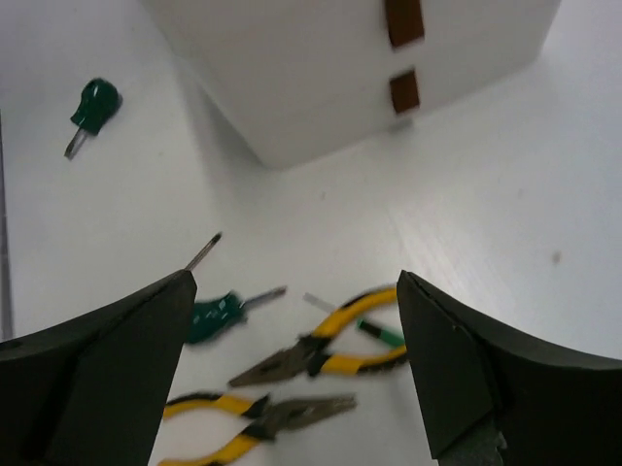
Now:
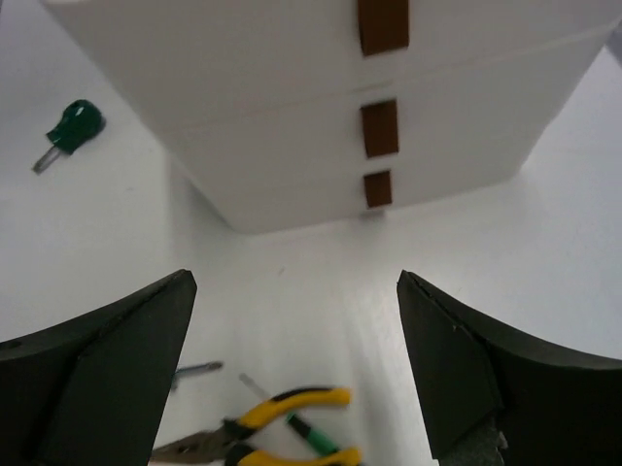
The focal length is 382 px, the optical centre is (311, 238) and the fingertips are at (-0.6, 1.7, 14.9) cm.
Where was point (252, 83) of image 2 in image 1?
out of view
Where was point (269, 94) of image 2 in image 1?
out of view
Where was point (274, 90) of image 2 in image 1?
out of view
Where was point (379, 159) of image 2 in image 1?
[405, 50]
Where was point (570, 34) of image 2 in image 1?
out of view
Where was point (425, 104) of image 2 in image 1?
out of view
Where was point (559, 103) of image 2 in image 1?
out of view
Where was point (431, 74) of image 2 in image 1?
out of view
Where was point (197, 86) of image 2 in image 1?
out of view
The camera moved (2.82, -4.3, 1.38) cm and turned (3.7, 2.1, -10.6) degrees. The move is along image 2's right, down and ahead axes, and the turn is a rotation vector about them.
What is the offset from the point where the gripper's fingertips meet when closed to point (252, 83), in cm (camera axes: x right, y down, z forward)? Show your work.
In image 1: out of view, so can't triangulate
Depth ≈ 18.1 cm
Right of the camera = (x − centre x) × depth ÷ focal length = (252 − 311) × 18.1 ÷ 382 = -2.8 cm
Down from the camera = (y − centre y) × depth ÷ focal length = (83 − 238) × 18.1 ÷ 382 = -7.3 cm
Offset = (right, down, depth) − fingertips = (-2.8, -7.3, 18.1) − (-0.6, 1.7, 14.9) = (-2.2, -9.0, 3.2) cm
Would closing now pinch that exact spot? no
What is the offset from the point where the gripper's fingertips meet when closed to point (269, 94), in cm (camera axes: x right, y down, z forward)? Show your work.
In image 1: out of view, so can't triangulate
Depth ≈ 18.9 cm
Right of the camera = (x − centre x) × depth ÷ focal length = (269 − 311) × 18.9 ÷ 382 = -2.1 cm
Down from the camera = (y − centre y) × depth ÷ focal length = (94 − 238) × 18.9 ÷ 382 = -7.1 cm
Offset = (right, down, depth) − fingertips = (-2.1, -7.1, 18.9) − (-0.6, 1.7, 14.9) = (-1.5, -8.8, 4.0) cm
Would closing now pinch that exact spot? no
